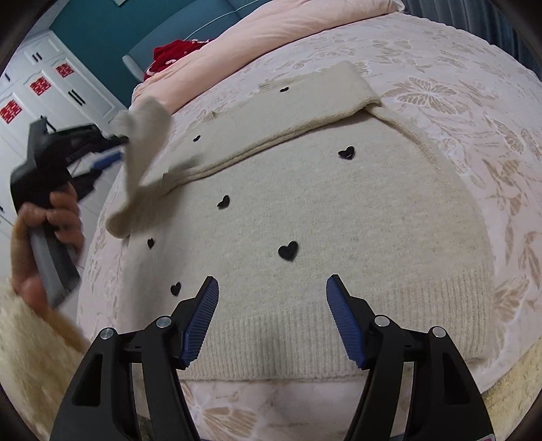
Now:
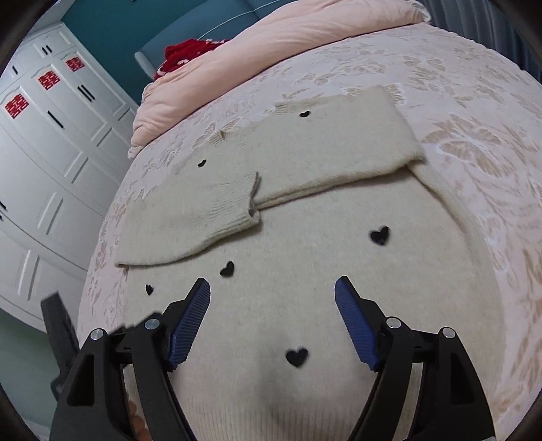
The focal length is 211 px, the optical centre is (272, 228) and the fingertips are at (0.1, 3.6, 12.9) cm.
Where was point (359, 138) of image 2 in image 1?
[327, 97]
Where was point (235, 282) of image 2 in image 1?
[231, 209]
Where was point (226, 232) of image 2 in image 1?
[221, 176]
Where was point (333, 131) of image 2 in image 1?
[307, 96]
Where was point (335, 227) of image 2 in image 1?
[311, 155]
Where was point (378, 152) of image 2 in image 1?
[342, 102]
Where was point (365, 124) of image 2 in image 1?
[332, 88]
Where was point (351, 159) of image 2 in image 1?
[321, 110]
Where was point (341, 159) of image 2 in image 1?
[314, 111]
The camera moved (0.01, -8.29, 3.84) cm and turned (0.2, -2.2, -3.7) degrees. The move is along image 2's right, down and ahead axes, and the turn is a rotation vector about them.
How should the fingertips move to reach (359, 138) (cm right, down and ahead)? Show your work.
Same point in image 1: (327, 97)
Lens distortion: too large to triangulate
Estimated depth ≈ 23.5 cm
Right of the camera ≈ 11.1 cm
Down from the camera ≈ -11.4 cm
Offset = (right, down, depth) − fingertips = (11.1, -11.4, 23.5) − (0.1, 3.6, 12.9) = (11.0, -15.0, 10.6) cm
If I closed now, would that point be between the fingertips? no
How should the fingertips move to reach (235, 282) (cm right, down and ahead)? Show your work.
Same point in image 1: (231, 209)
Lens distortion: small
Without the rotation = (231, 209) rotated by (-0.2, 2.2, 3.7) degrees = (241, 208)
Shift in y = 208 − 282 = -74 px
Pixels from centre = 208 − 228 = -20 px
Depth = (focal length × move down − pixels from centre × move ahead) / shift = (211 × (-8.29) − (-20) × 3.84) / (-74) = (-1749.19 − (-76.8)) / (-74) = -1672.39 / (-74) = 22.6 cm
Right of the camera = (x − centre x) × depth / focal length = (235 − 272) × 22.6 / 211 = -4.0 cm
Down from the camera = (y − centre y) × depth / focal length = (282 − 228) × 22.6 / 211 = 5.8 cm
Offset = (right, down, depth) − fingertips = (-4.0, 5.8, 22.6) − (0.1, 3.6, 12.9) = (-4.1, 2.2, 9.7) cm
If I closed now, would that point be between the fingertips? no
